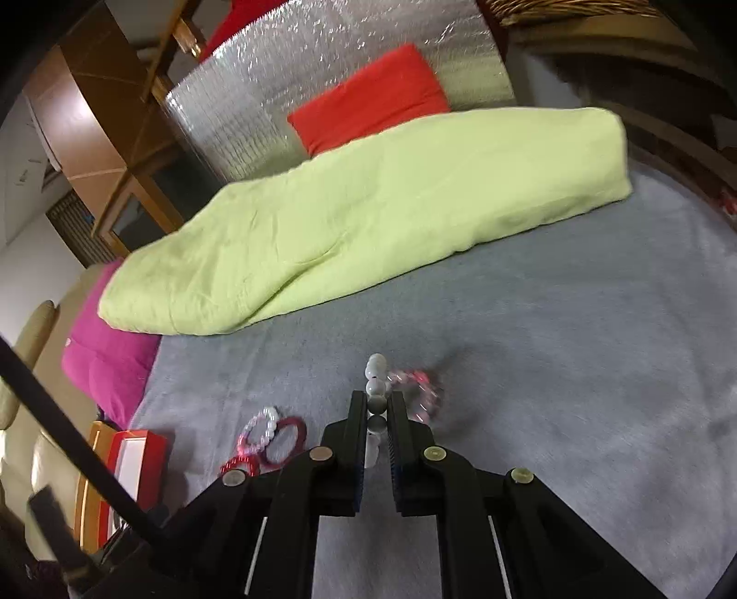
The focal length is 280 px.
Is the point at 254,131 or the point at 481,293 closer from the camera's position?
the point at 481,293

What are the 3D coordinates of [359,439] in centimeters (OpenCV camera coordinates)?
(-0.4, 3.8, 8.8)

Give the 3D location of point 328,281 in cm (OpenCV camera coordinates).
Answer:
(-4.7, -4.5, 29.5)

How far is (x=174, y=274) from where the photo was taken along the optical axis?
368 mm

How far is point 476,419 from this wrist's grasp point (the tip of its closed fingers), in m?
0.07

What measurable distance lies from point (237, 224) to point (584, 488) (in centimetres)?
49.9

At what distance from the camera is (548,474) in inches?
4.59

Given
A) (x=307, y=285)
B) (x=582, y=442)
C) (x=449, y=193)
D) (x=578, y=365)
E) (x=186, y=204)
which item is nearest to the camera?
(x=582, y=442)

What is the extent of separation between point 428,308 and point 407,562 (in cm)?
18.8

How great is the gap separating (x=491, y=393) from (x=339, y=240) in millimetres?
212

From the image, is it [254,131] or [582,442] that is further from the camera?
[254,131]

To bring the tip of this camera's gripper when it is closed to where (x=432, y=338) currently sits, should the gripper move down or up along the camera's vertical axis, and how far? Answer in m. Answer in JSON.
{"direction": "up", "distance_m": 0.026}

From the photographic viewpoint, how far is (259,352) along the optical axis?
1.003 ft

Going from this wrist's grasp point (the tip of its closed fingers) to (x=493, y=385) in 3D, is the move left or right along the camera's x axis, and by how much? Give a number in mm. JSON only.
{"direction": "right", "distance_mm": 74}

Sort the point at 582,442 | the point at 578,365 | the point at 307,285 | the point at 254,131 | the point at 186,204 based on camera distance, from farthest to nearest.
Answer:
1. the point at 186,204
2. the point at 254,131
3. the point at 307,285
4. the point at 578,365
5. the point at 582,442

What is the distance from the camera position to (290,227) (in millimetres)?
312

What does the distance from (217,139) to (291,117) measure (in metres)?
0.28

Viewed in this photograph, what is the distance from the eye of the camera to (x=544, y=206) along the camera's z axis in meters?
0.20

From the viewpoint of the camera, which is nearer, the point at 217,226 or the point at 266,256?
the point at 266,256

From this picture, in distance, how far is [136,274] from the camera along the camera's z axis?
0.39 metres

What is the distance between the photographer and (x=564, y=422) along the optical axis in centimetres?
12.9

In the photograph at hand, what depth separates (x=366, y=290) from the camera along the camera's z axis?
285 mm

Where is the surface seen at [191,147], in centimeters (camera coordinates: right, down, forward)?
(-62.4, -60.7, 67.8)

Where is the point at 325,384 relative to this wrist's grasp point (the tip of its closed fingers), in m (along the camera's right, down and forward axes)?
(-0.041, 0.013, 0.101)

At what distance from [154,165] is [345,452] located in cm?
103.6

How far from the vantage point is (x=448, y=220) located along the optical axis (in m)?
0.23

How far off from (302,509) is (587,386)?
0.17m
